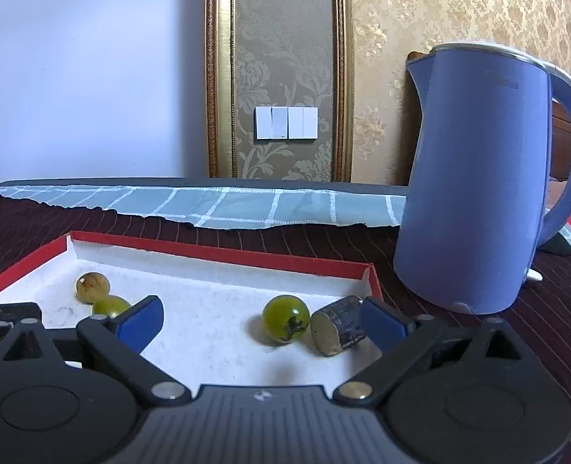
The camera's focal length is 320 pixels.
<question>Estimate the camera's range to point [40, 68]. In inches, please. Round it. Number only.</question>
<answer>27</answer>
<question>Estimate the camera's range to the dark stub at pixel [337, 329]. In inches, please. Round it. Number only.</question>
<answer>8</answer>
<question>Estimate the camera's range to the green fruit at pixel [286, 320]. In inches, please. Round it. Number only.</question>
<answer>8</answer>
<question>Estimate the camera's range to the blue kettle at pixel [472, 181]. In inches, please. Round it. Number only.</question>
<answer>9</answer>
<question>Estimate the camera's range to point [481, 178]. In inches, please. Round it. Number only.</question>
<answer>9</answer>
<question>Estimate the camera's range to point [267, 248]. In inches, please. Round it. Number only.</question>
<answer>14</answer>
